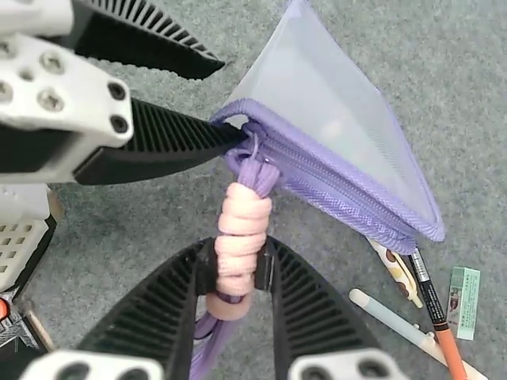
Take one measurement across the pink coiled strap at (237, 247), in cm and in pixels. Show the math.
Actual size ≈ 4.7 cm
Edges: (224, 321), (249, 189)
Size in pixels = √((249 - 224)² + (321 - 189)²) = 134 px
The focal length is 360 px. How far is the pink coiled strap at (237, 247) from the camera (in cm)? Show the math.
Distance = focal length × actual size / size in pixels = 360 × 4.7 / 134 = 12.6 cm
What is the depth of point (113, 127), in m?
0.098
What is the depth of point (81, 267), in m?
0.271
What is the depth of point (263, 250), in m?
0.124
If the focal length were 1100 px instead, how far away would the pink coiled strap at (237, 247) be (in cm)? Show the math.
Distance = focal length × actual size / size in pixels = 1100 × 4.7 / 134 = 38.6 cm
